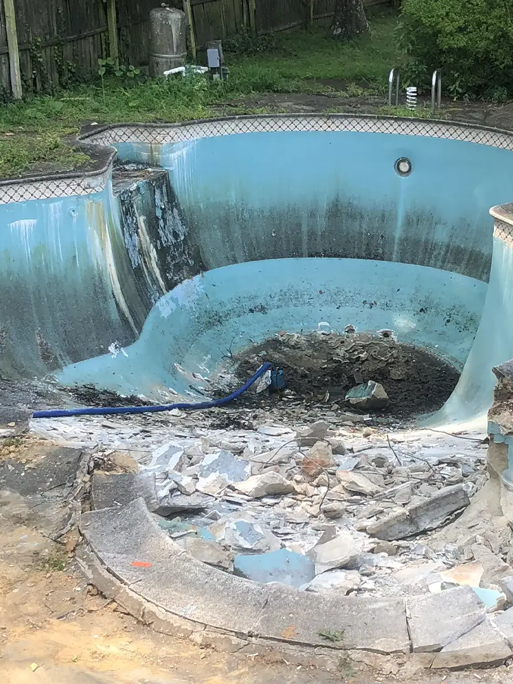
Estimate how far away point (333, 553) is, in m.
4.848
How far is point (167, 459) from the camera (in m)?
5.891
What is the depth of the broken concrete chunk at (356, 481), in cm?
587.9
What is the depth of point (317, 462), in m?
6.117
